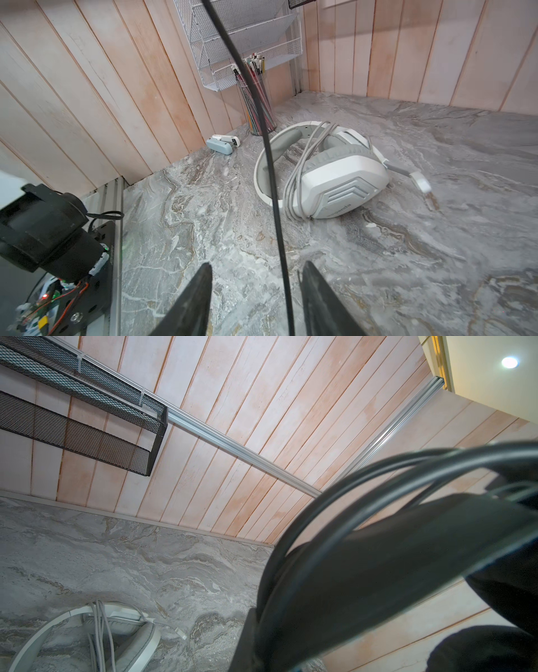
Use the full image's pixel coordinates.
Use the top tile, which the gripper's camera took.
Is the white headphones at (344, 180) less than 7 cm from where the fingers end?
nope
